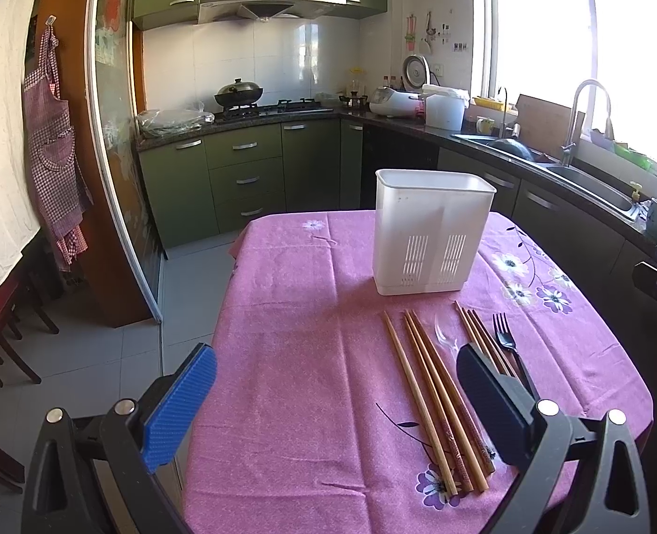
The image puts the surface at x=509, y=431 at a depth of 0.06 m.
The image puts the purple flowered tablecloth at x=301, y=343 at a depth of 0.32 m.
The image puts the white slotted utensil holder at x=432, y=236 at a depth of 0.33 m.
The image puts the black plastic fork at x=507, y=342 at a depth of 0.30 m.
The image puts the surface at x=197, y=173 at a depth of 1.52 m.
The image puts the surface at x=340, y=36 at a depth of 1.82 m.
